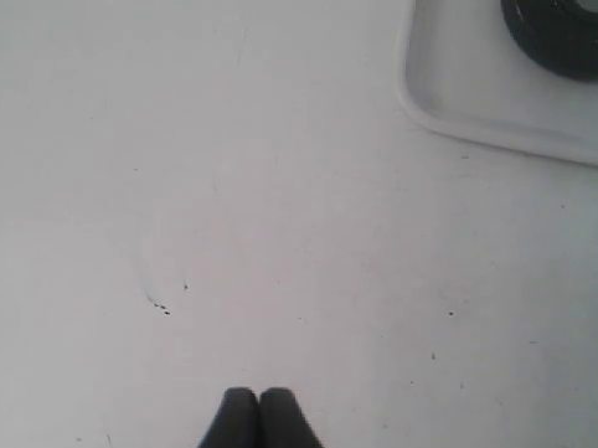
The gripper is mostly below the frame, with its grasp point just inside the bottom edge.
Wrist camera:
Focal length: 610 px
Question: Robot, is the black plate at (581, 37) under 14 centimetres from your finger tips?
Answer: No

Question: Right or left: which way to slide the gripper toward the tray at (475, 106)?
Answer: Right

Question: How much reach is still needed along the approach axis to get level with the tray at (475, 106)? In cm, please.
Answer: Roughly 25.0 centimetres

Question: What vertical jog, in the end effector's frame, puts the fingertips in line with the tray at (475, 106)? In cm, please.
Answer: 3.8 centimetres up

